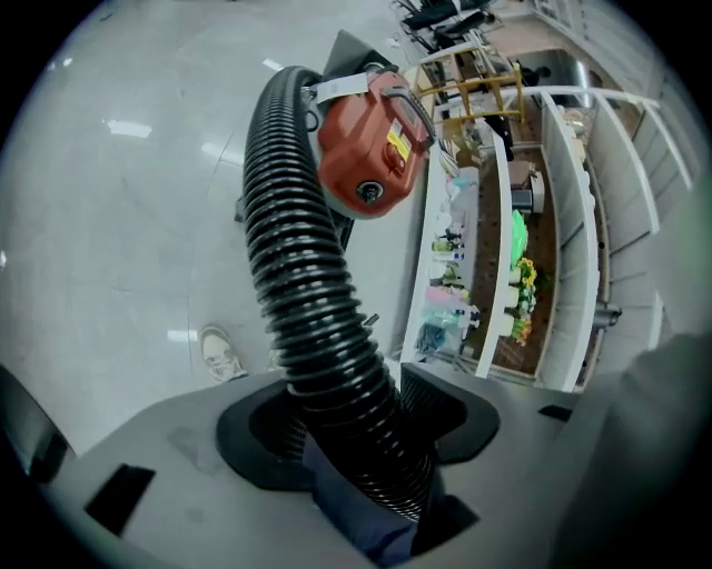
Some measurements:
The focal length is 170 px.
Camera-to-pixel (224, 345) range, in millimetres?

around 437 millimetres

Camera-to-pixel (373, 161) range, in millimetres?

around 222 millimetres

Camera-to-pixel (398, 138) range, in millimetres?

around 234 millimetres

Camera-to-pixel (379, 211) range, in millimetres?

around 326 millimetres

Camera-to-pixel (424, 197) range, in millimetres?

around 1192 millimetres

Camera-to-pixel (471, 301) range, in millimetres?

around 1286 millimetres

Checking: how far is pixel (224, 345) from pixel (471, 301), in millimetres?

around 1614 millimetres

